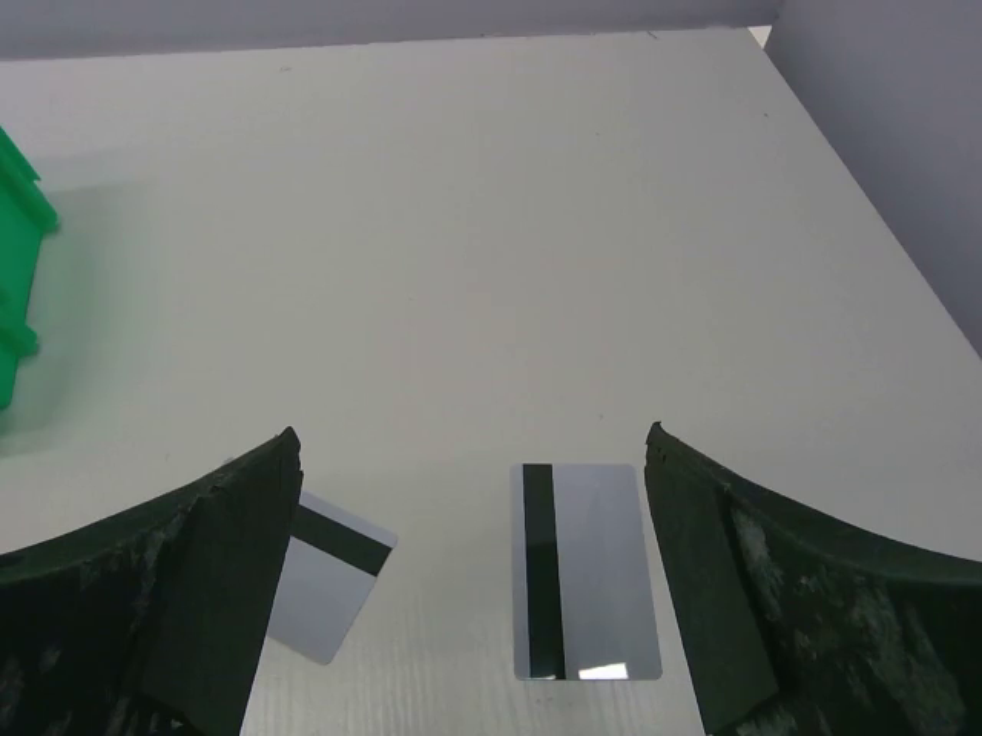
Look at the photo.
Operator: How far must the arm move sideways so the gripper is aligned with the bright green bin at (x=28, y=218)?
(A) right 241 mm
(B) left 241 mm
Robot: B
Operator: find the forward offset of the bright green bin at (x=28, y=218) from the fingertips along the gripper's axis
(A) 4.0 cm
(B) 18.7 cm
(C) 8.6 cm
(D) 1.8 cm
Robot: B
